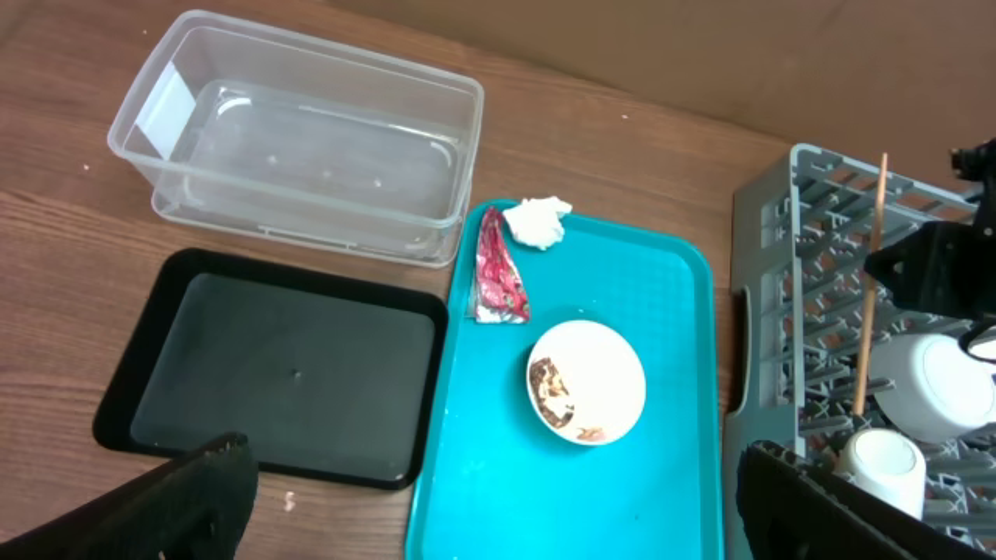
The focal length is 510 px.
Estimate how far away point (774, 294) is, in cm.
54.5
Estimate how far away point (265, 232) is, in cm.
52.5
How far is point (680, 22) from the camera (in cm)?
60.8
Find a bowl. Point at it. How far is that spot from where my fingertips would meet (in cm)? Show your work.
Where the fingertips would meet: pixel (494, 460), depth ≈ 9.5 cm
Bowl: pixel (585, 381), depth ≈ 51.7 cm
Forward = object depth − fingertip depth = 51.7 − 9.5 = 42.2 cm
Right of the fingertips ≈ 8.9 cm
Down from the fingertips ≈ 6.9 cm
Distance = √(forward² + right² + down²) = √(42.2² + 8.9² + 6.9²) = 43.7 cm
